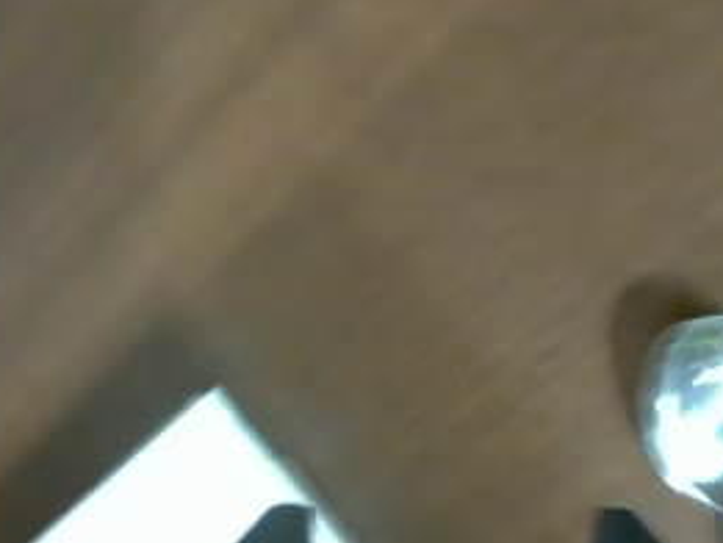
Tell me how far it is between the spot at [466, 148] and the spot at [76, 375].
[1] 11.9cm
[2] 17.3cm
2
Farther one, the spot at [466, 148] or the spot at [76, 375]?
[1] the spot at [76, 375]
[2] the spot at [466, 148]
1
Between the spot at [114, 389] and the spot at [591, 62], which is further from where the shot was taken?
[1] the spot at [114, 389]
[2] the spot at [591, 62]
1
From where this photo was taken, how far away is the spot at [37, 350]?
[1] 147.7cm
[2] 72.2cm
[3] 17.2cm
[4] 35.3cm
4
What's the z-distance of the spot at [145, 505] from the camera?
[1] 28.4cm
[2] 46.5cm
1
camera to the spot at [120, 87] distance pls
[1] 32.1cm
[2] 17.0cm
1
